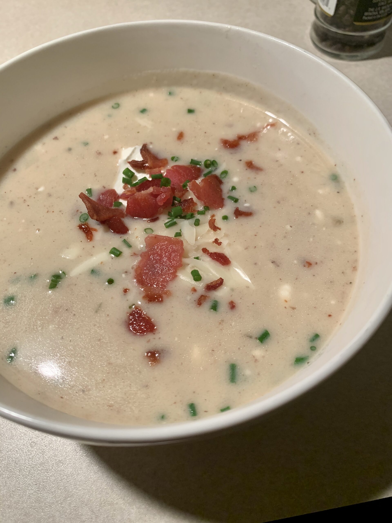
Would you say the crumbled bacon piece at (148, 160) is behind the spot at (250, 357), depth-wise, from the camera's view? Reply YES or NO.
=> YES.
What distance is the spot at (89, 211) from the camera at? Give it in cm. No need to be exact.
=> 26 centimetres.
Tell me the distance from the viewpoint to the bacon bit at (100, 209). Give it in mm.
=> 262 millimetres.
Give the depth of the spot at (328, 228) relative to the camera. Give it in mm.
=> 258 millimetres.
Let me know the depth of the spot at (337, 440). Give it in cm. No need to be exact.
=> 22 centimetres.
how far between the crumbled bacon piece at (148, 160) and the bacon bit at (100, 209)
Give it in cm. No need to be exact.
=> 3 centimetres.
